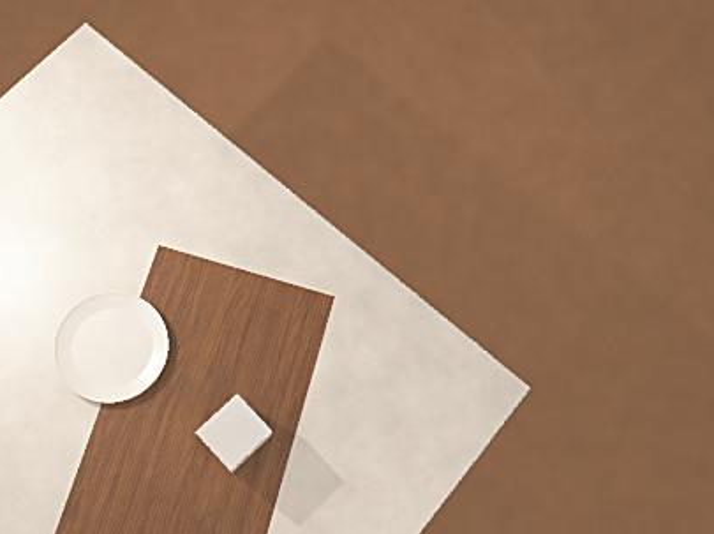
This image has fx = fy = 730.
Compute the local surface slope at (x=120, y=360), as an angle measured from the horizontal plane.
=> 0 deg.
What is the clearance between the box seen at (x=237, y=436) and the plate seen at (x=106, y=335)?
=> 0.10m.
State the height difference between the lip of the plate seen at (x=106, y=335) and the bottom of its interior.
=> 0.01m.
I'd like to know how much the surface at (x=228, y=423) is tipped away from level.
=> 0 deg.
